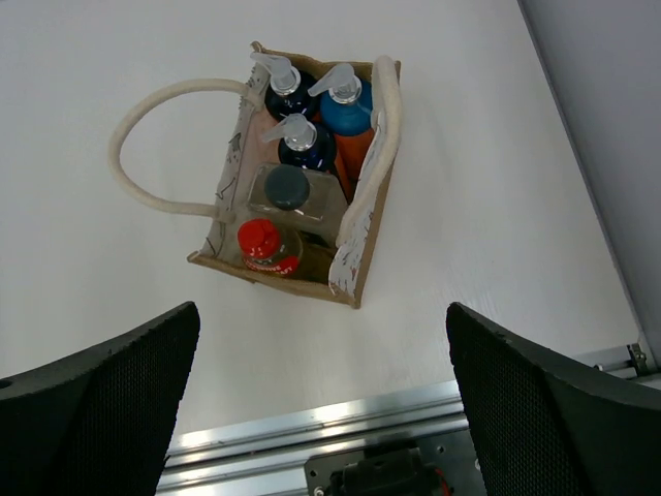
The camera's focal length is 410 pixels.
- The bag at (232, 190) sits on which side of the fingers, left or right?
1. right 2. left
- 2. left
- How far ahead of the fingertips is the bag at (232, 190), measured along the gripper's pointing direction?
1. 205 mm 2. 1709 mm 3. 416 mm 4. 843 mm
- 1. 205 mm
